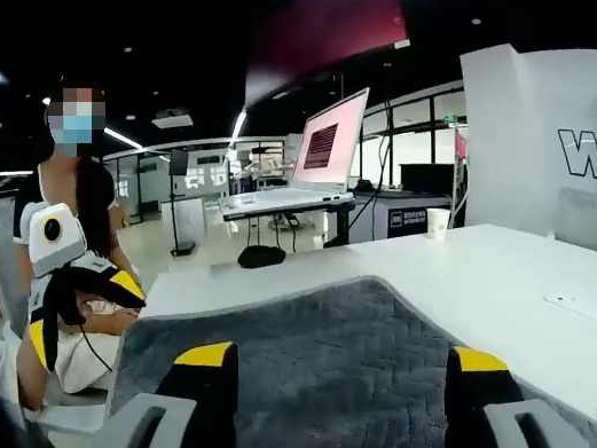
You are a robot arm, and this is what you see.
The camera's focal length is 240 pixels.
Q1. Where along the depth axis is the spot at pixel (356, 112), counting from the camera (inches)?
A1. Approx. 19.0 in

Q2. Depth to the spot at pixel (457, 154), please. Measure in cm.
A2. Approx. 211.2 cm

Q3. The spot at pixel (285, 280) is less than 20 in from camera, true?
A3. Yes

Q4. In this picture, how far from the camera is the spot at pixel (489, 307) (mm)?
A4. Approx. 240 mm

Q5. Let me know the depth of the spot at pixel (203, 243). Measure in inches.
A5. Approx. 146.9 in

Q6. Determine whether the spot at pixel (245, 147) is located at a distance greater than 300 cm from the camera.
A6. Yes

